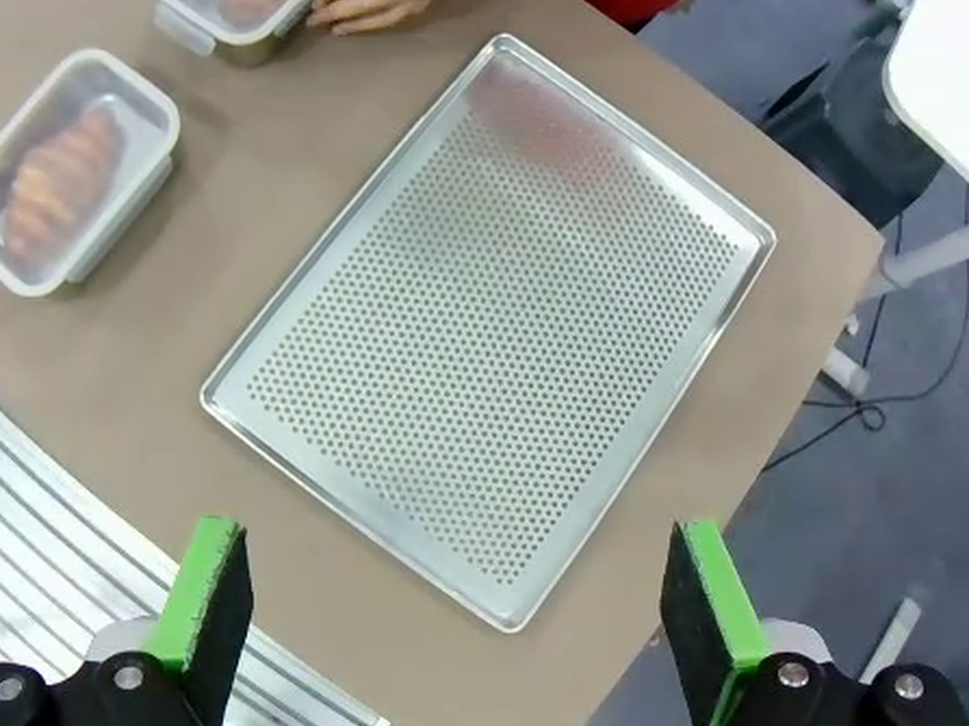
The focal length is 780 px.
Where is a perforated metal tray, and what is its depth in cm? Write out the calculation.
Location: (467, 367)
Edge pixels: (352, 520), (643, 132)
Size in pixels = sqrt((643 - 352)**2 + (520 - 132)**2) = 485 px
True size ~ 40.5 cm
Depth = focal length * true size / size in pixels = 780 * 40.5 / 485 = 65.1 cm
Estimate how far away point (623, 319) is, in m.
0.63
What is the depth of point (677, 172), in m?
0.66
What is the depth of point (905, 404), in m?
1.56
